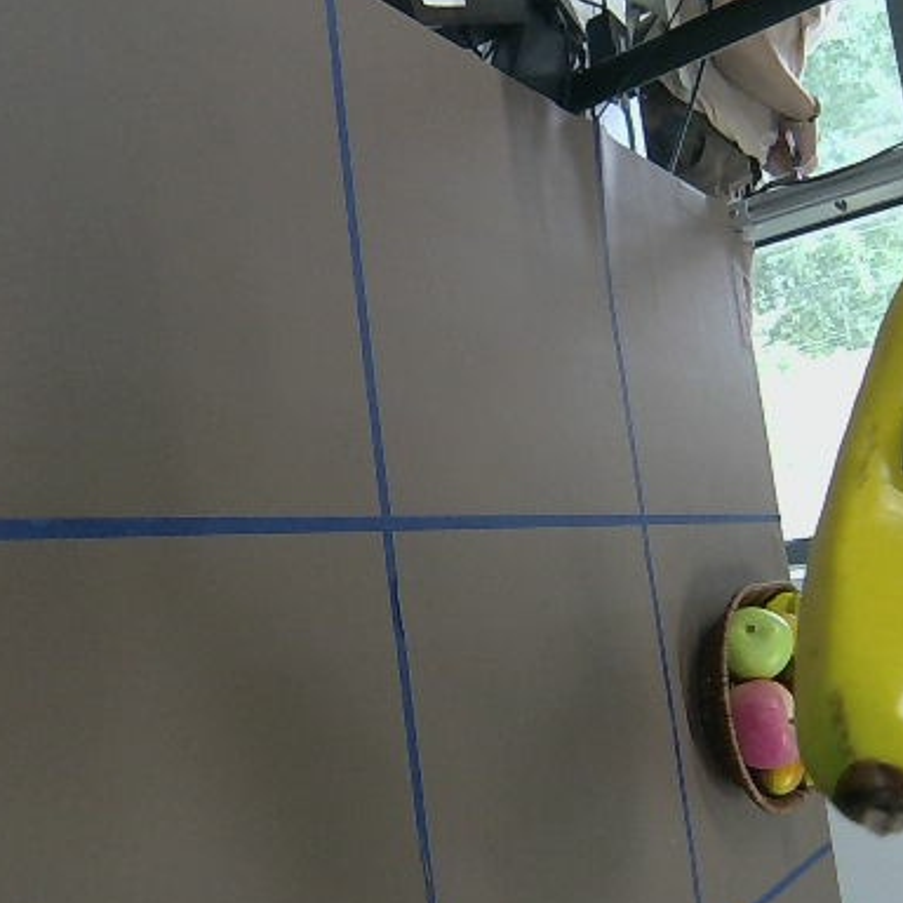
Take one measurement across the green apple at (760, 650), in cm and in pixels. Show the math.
True span ≈ 6.9 cm
Edges: (760, 607), (760, 678)
Span in pixels = 678 - 607 = 71 px
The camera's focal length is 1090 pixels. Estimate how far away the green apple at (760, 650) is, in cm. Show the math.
Depth = focal length × true span / span in pixels = 1090 × 6.9 / 71 = 105.9 cm
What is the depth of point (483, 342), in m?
0.859
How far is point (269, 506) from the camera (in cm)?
63.7
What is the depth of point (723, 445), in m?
1.236
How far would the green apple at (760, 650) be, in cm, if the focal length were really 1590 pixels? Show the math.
Depth = focal length × true span / span in pixels = 1590 × 6.9 / 71 = 154.5 cm
